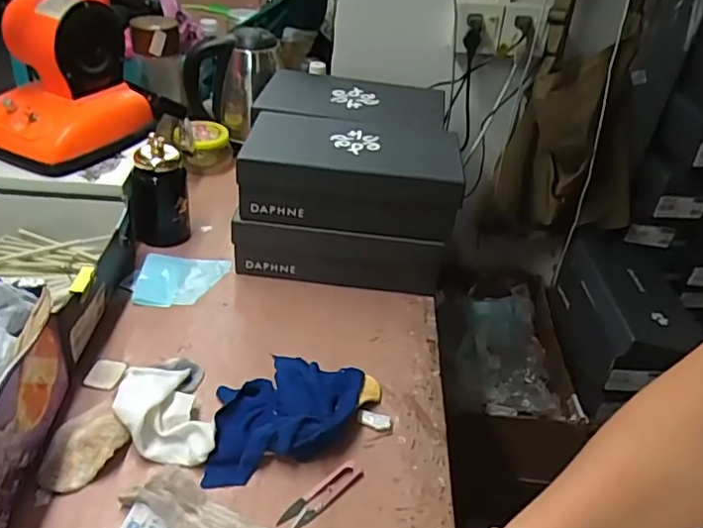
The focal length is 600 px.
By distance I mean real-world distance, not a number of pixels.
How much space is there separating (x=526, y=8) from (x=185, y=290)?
80.2cm

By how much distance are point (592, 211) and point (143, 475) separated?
3.269 feet

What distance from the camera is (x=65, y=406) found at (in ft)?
2.201

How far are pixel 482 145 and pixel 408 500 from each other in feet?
2.459

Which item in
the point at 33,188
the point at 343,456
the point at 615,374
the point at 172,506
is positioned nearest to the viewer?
the point at 172,506

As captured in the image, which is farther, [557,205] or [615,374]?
[557,205]

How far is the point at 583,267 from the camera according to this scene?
4.160 feet

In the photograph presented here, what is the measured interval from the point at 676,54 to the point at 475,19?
15.81 inches

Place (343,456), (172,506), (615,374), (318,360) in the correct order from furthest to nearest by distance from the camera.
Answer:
(615,374)
(318,360)
(343,456)
(172,506)

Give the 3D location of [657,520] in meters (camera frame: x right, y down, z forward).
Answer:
(0.183, 0.153, 0.358)

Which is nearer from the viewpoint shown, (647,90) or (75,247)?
(75,247)

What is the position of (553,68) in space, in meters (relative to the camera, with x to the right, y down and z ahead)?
(0.376, -0.362, 1.111)

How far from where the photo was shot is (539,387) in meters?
1.199

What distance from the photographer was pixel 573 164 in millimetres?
1172

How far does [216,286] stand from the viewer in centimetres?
84.0

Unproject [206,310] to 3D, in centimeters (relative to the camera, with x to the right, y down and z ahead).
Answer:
(-19.5, 6.3, 80.7)

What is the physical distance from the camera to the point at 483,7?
106.6 cm

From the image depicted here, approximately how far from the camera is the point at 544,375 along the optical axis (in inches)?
48.55

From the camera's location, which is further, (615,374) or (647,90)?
(647,90)

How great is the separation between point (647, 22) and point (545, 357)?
681 millimetres

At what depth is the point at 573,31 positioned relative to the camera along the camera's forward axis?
109.4 centimetres

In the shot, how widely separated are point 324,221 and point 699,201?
817 millimetres

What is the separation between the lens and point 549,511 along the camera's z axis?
14.24 inches
